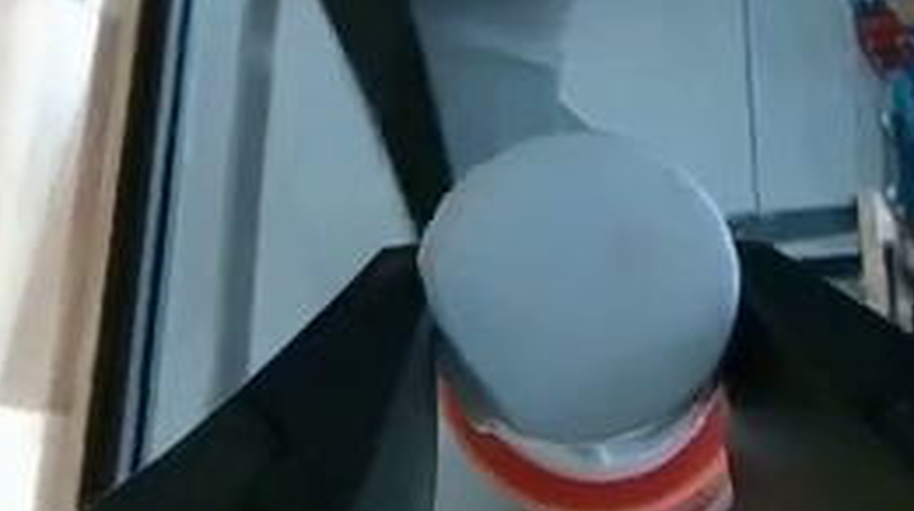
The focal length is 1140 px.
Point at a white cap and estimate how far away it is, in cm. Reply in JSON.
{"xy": [576, 260], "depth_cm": 9.7}
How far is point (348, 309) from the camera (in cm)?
9.0
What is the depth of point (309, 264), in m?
2.10
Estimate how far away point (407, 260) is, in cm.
10.2
